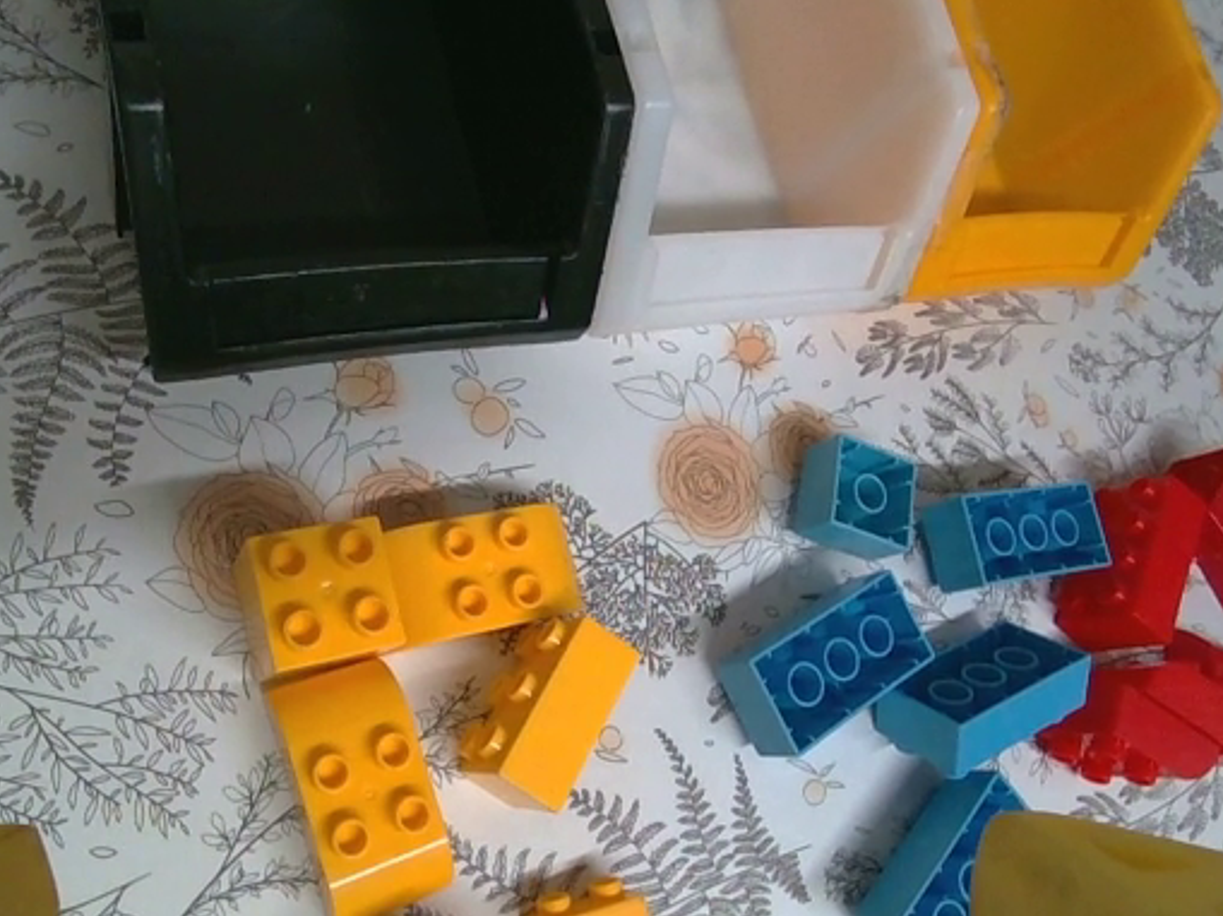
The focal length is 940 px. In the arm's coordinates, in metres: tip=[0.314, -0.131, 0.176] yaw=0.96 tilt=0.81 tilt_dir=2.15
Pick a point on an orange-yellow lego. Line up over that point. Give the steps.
Orange-yellow lego: pixel (551, 708)
Where the gripper would land: (298, 824)
Gap right in the image ≈ 0.059 m
Gap up in the image ≈ 0.027 m
Image right, in the arm's axes = (cos(yaw), sin(yaw)) = (cos(0.96), sin(0.96)) = (0.574, 0.819)
Image up, in the arm's axes = (-sin(yaw), cos(yaw)) = (-0.819, 0.574)
Move = gap right · image right + gap up · image up = 0.059 · (0.574, 0.819) + 0.027 · (-0.819, 0.574) = (0.012, 0.064) m
Target = tip + move = (0.314, -0.131) + (0.012, 0.064) = (0.326, -0.067) m
Distance to move = √(0.012² + 0.064²) = 0.065 m
Lined up before moving (within 0.02 m)? 0.065 ≥ 0.02, so no
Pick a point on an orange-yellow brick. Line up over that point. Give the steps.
Orange-yellow brick: pixel (342, 720)
Where the gripper would land: (298, 824)
Gap right in the image ≈ 0.009 m
Gap up in the image ≈ 0.025 m
Image right, in the arm's axes = (cos(yaw), sin(yaw)) = (cos(0.96), sin(0.96)) = (0.574, 0.819)
Image up, in the arm's axes = (-sin(yaw), cos(yaw)) = (-0.819, 0.574)
Move = gap right · image right + gap up · image up = 0.009 · (0.574, 0.819) + 0.025 · (-0.819, 0.574) = (-0.015, 0.022) m
Target = tip + move = (0.314, -0.131) + (-0.015, 0.022) = (0.299, -0.109) m
Distance to move = √((-0.015)² + 0.022²) = 0.027 m
Lined up before moving (within 0.02 m)? 0.027 ≥ 0.02, so no
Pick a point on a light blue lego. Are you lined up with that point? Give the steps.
Light blue lego: pixel (839, 655)
Where the gripper would land: (298, 824)
Gap right in the image ≈ 0.163 m
Gap up in the image ≈ 0.046 m
Image right, in the arm's axes = (cos(yaw), sin(yaw)) = (cos(0.96), sin(0.96)) = (0.574, 0.819)
Image up, in the arm's axes = (-sin(yaw), cos(yaw)) = (-0.819, 0.574)
Move = gap right · image right + gap up · image up = 0.163 · (0.574, 0.819) + 0.046 · (-0.819, 0.574) = (0.056, 0.160) m
Target = tip + move = (0.314, -0.131) + (0.056, 0.160) = (0.370, 0.029) m
Distance to move = √(0.056² + 0.160²) = 0.170 m
Lined up (within 0.02 m)? 0.170 ≥ 0.02, so no
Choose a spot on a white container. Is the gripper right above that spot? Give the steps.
White container: pixel (808, 106)
Where the gripper would land: (298, 824)
Gap right in the image ≈ 0.161 m
Gap up in the image ≈ 0.234 m
Image right, in the arm's axes = (cos(yaw), sin(yaw)) = (cos(0.96), sin(0.96)) = (0.574, 0.819)
Image up, in the arm's axes = (-sin(yaw), cos(yaw)) = (-0.819, 0.574)
Move = gap right · image right + gap up · image up = 0.161 · (0.574, 0.819) + 0.234 · (-0.819, 0.574) = (-0.099, 0.266) m
Target = tip + move = (0.314, -0.131) + (-0.099, 0.266) = (0.215, 0.135) m
Distance to move = √((-0.099)² + 0.266²) = 0.284 m
Lined up (within 0.02 m)? 0.284 ≥ 0.02, so no
